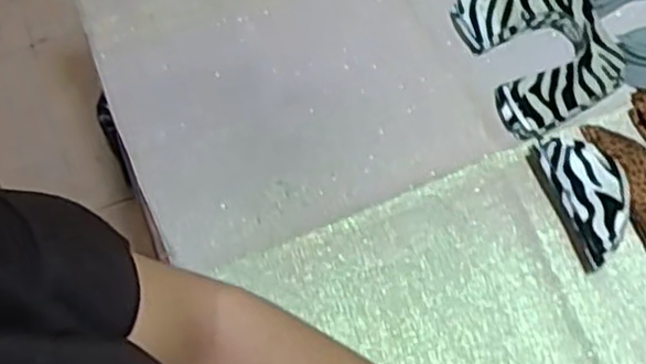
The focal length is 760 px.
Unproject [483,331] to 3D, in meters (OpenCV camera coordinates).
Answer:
(0.141, 0.131, 0.664)

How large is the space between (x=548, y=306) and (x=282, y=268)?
23.8 cm

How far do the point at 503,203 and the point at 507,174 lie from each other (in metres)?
0.029

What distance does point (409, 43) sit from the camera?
777 mm

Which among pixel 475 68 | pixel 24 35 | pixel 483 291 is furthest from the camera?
pixel 24 35

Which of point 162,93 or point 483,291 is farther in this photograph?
point 162,93

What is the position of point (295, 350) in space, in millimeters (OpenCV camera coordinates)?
(-15, 96, 439)

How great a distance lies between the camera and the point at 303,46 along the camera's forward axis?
780 millimetres

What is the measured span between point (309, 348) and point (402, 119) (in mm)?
349

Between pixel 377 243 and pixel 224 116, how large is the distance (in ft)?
0.655

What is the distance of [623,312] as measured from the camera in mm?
665

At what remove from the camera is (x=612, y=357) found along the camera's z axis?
64.9 cm

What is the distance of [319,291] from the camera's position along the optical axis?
67.6 cm

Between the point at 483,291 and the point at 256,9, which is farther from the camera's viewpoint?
the point at 256,9

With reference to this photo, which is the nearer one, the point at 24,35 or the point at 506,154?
the point at 506,154

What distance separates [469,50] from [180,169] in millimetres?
310

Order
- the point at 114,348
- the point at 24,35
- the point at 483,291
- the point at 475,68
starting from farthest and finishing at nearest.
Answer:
the point at 24,35, the point at 475,68, the point at 483,291, the point at 114,348

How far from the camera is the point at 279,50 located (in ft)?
2.555

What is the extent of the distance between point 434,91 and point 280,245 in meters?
0.219

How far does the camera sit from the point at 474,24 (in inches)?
29.60

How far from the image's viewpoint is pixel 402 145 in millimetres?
736

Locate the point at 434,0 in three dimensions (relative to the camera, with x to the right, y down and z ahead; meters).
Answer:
(0.117, -0.190, 0.787)

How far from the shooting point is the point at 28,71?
1.537 meters
